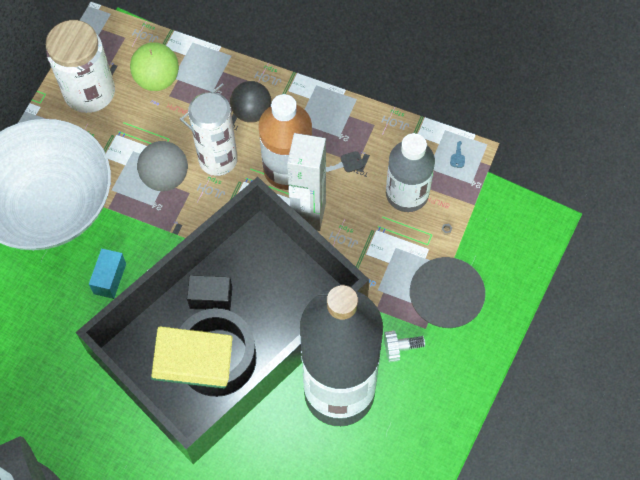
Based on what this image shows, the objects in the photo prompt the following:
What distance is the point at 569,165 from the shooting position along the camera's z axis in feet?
7.682

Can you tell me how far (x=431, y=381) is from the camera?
140.7 centimetres

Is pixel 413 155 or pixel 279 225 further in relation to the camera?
pixel 279 225

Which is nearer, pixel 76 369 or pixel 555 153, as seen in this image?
pixel 76 369

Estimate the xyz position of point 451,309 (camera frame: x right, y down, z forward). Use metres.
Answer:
(0.168, 0.089, 1.442)

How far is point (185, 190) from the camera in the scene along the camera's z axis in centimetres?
152.0

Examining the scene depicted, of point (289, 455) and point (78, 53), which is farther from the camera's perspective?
point (78, 53)

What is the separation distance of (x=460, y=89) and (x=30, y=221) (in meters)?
1.186

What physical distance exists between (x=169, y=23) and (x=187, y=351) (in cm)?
132.4

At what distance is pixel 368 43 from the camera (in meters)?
2.470

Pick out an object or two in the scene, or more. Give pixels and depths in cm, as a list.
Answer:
- box (308,178): 136.2 cm
- bottle (410,174): 141.6 cm

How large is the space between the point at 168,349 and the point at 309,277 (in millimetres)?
227

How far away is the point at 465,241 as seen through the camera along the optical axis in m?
1.486

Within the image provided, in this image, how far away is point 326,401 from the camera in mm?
1296

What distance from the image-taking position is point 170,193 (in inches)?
59.76

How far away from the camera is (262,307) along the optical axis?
1.446 meters

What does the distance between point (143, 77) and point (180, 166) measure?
152 mm

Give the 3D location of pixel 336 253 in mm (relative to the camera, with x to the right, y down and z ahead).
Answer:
(20, 17, 1398)
